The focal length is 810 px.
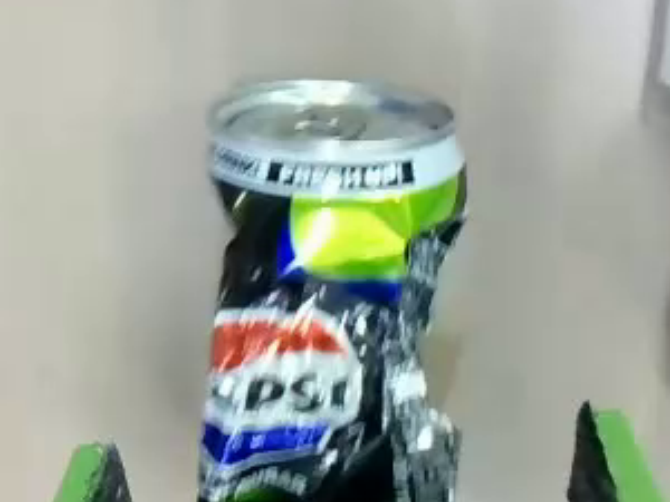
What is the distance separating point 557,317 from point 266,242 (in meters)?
0.096

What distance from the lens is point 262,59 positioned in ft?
0.643

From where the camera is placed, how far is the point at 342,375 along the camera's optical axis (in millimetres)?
183

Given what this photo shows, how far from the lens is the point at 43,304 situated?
0.748 ft

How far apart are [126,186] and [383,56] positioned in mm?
76

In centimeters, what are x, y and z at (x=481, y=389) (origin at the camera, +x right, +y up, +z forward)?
(4.2, -3.9, 22.4)

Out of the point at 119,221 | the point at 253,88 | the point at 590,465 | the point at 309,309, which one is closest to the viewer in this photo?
the point at 590,465

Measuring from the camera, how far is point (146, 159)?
0.683ft

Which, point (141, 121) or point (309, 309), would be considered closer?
point (309, 309)

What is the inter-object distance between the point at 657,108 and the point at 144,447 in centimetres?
17.8

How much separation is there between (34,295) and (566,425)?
16.0 cm

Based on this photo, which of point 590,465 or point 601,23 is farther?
point 601,23

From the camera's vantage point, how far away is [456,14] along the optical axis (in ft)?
0.616

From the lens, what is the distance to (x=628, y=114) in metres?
0.192

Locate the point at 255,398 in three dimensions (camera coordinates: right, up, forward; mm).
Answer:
(-17, -33, 181)

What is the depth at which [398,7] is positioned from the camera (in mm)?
188

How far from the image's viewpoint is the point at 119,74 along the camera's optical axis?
0.658ft

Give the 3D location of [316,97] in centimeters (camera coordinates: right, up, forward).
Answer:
(-0.4, 3.7, 19.1)

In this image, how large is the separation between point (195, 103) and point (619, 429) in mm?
128

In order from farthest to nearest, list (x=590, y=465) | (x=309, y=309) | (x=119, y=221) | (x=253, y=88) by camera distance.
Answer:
(x=119, y=221)
(x=253, y=88)
(x=309, y=309)
(x=590, y=465)

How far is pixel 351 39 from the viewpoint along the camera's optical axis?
0.192m

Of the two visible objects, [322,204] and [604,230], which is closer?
[322,204]

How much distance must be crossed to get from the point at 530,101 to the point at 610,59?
0.075 ft
